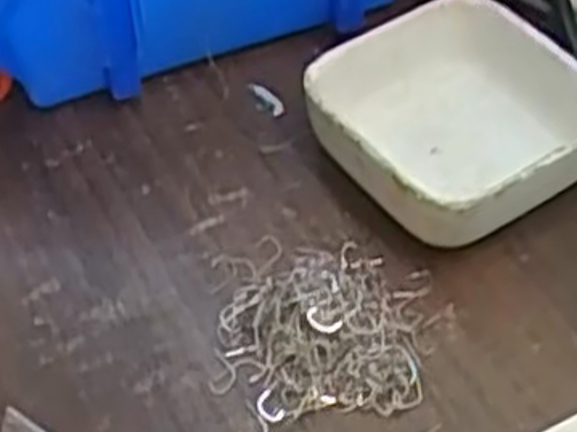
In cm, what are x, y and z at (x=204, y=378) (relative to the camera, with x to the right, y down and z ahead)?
(-2.5, 4.8, 34.4)

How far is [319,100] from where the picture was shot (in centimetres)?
38.1

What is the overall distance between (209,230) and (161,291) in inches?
1.21

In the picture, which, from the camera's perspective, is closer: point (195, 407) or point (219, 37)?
point (195, 407)

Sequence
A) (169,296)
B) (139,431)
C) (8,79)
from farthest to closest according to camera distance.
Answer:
(8,79) > (169,296) > (139,431)

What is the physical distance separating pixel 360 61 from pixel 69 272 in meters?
0.125

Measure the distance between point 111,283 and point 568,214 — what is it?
0.153 m

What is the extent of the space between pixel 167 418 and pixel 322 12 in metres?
0.181

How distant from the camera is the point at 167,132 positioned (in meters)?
0.410

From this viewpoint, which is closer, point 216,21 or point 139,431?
point 139,431

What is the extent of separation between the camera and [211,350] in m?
0.349

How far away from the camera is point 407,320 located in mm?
356

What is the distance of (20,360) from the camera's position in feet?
1.139

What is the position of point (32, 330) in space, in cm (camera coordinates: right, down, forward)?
(-7.8, 3.5, 35.3)

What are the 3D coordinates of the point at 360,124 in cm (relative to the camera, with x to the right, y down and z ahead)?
(2.5, -3.1, 39.4)

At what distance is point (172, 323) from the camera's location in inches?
13.98

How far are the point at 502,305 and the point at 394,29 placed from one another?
113mm

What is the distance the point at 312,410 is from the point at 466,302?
63mm

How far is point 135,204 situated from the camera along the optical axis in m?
0.390

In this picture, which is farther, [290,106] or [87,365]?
[290,106]

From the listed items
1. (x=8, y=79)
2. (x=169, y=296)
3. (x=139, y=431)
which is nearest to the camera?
(x=139, y=431)

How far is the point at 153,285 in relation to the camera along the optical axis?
1.203ft

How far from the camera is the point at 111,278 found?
36.7 centimetres
